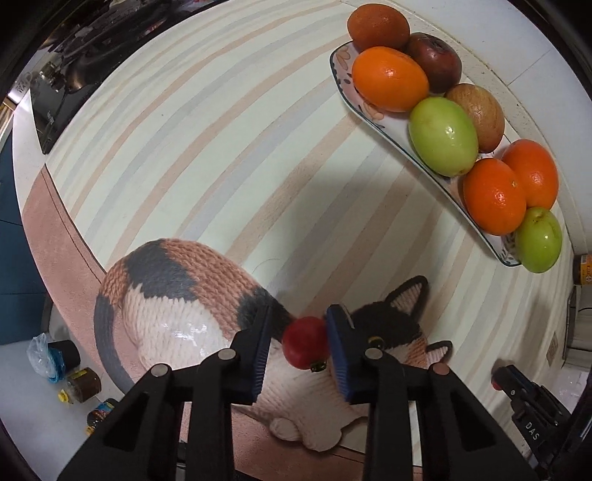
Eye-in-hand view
<question>Which one is closer up, the surface at <302, 430> or the surface at <477, 297>?</question>
<answer>the surface at <302, 430></answer>
<question>Checking: how far is the surface at <374, 229> from my camera right now? In cm, please.</question>
<answer>15.4 cm</answer>
<question>Where along the depth axis is the surface at <322, 164>, counting from the camera? In cm, please.</question>
<answer>15.5 cm</answer>
<question>Depth estimate for the surface at <262, 152>, please. In cm, please.</question>
<answer>15.2 cm</answer>
<question>what depth is the surface at <213, 266> at
In cm, please.</question>
<answer>14.3 cm</answer>
<question>How far does the surface at <262, 211> lie from the point of view of this shot? In cm, please.</question>
<answer>14.8 cm</answer>
